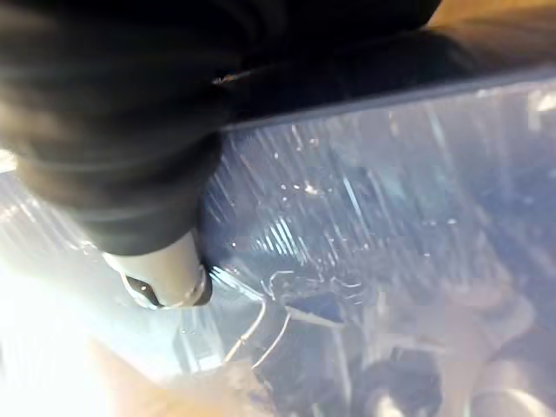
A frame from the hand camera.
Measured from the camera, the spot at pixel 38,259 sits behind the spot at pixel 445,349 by 2.0 cm.
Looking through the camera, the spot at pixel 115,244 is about 6.2 cm away.
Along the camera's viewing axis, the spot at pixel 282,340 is 11.7 cm out.
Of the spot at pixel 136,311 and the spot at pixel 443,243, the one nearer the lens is the spot at pixel 443,243.
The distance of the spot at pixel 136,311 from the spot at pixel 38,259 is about 4.8 cm.
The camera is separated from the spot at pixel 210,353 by 14.2 cm.
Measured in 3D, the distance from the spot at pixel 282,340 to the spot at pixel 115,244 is 8.4 cm.
